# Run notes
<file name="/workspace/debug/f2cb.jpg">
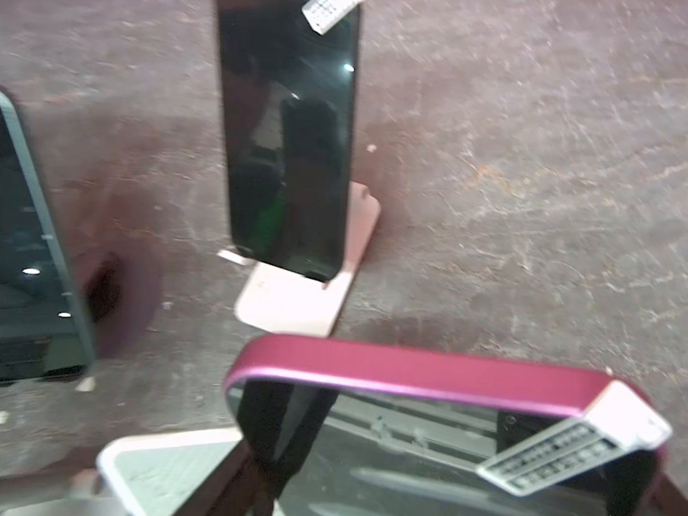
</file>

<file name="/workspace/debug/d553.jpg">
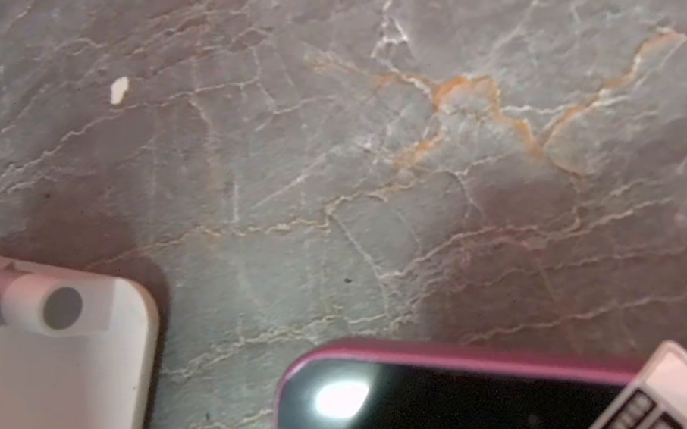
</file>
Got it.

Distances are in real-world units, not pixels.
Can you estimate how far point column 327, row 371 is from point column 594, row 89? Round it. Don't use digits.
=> eight centimetres
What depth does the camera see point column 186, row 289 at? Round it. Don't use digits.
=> fifteen centimetres
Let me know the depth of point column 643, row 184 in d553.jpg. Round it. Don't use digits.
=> ten centimetres
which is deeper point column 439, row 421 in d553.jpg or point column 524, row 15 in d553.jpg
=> point column 524, row 15 in d553.jpg
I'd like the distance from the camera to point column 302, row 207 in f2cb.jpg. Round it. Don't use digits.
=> twenty-three centimetres
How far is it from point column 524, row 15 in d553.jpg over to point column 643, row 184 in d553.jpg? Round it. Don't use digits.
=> five centimetres
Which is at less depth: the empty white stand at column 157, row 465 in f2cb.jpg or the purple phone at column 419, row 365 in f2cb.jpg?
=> the purple phone
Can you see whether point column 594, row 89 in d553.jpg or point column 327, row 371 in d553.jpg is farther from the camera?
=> point column 594, row 89 in d553.jpg
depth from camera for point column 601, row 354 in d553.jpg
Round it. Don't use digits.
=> ten centimetres
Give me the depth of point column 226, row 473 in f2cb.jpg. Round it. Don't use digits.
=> nine centimetres
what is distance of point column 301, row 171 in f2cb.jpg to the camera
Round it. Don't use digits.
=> twenty-two centimetres
